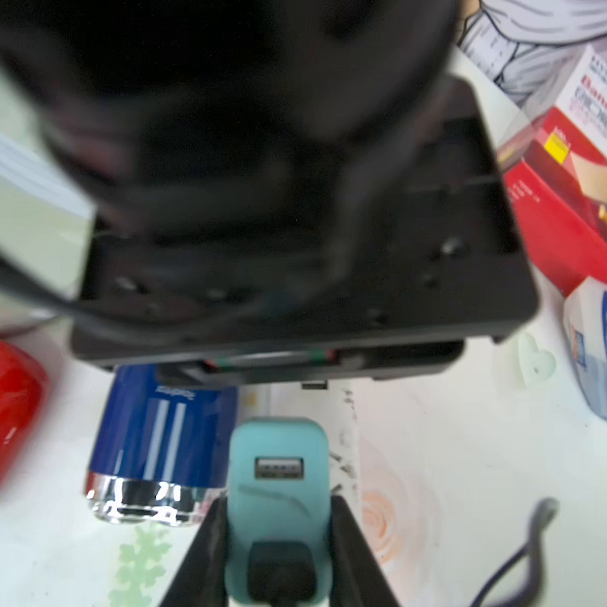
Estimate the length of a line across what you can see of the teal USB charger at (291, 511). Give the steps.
Actual span ≈ 2.2 cm
Edges: (227, 511), (330, 511)
Span in the image = 330 − 227 = 103 px
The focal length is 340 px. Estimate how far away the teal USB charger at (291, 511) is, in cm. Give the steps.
Depth = focal length × actual span / span in the image = 340 × 2.2 / 103 = 7.3 cm
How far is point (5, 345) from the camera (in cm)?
13.5
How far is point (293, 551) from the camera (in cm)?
7.0
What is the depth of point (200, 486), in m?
0.134
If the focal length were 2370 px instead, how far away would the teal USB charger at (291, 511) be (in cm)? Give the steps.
Depth = focal length × actual span / span in the image = 2370 × 2.2 / 103 = 50.6 cm
